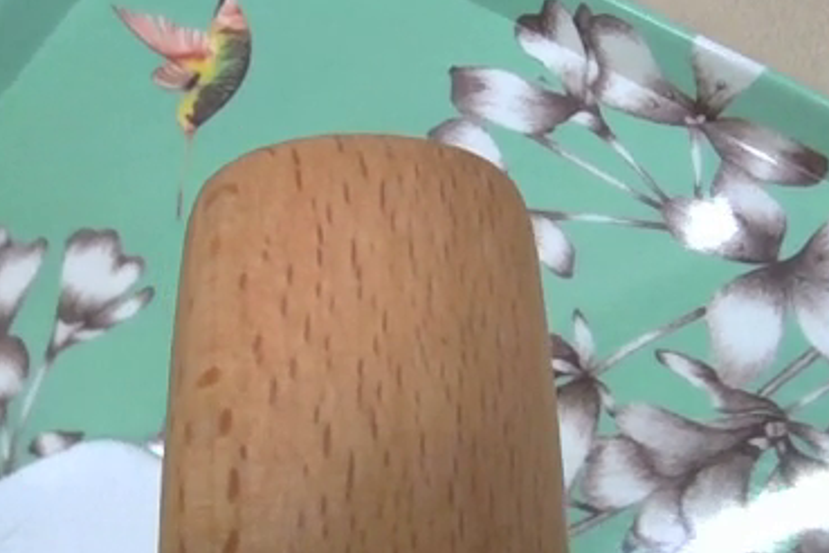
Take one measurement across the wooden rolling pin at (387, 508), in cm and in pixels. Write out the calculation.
Actual size ≈ 3.4 cm
Edges: (162, 508), (560, 508)
Size in the image = 560 − 162 = 398 px
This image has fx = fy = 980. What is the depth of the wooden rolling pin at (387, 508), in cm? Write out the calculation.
Distance from the camera = focal length × actual size / size in the image = 980 × 3.4 / 398 = 8.4 cm
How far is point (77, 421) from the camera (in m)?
0.264
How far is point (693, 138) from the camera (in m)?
0.256
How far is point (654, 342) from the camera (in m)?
0.243
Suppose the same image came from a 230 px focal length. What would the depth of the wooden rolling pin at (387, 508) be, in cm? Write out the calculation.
Distance from the camera = focal length × actual size / size in the image = 230 × 3.4 / 398 = 2.0 cm
